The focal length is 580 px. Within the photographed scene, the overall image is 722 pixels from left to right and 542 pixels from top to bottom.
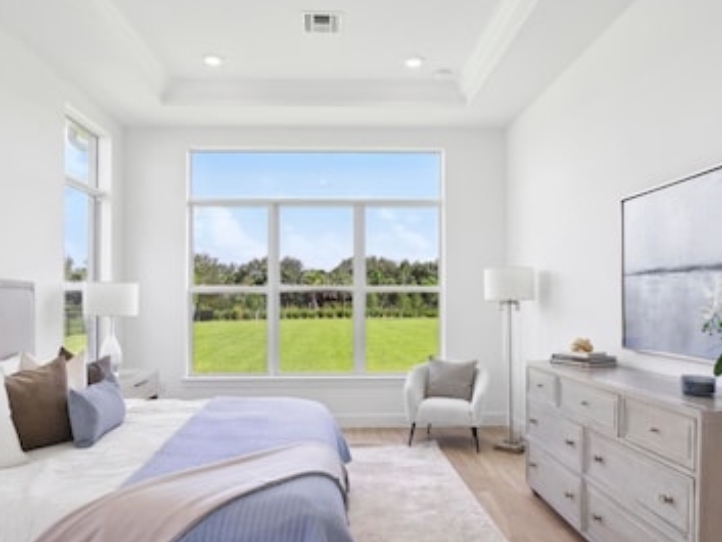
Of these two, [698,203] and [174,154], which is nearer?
[698,203]

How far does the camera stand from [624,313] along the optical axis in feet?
10.9

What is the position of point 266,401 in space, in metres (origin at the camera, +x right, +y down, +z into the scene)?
(-0.56, 0.79, 3.39)

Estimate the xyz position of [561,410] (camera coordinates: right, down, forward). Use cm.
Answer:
(111, 77, 318)

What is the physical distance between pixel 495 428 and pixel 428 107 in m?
3.02

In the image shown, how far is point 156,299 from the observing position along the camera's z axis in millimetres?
5485

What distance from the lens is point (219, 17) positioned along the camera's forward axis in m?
3.84

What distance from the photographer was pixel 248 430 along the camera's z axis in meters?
2.72

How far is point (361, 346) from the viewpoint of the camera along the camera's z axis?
18.8ft

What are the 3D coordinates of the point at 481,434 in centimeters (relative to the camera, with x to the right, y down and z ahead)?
(109, 150, 520)

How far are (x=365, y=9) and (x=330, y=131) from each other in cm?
192

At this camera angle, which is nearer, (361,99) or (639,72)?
(639,72)

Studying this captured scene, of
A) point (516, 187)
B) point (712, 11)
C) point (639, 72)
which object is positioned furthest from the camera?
point (516, 187)

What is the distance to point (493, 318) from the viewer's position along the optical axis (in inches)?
222

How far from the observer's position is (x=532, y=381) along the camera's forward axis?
3.64m

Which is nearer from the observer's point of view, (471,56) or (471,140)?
(471,56)

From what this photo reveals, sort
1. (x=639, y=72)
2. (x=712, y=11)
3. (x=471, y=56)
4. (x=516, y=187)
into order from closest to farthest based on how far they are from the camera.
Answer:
(x=712, y=11)
(x=639, y=72)
(x=471, y=56)
(x=516, y=187)

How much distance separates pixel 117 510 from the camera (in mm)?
1741

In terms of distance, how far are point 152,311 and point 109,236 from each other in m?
0.81

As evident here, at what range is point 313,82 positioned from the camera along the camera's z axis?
4.93 m

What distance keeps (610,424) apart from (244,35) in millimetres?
3386

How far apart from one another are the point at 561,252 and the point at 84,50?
11.9 ft

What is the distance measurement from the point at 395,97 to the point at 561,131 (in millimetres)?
1431
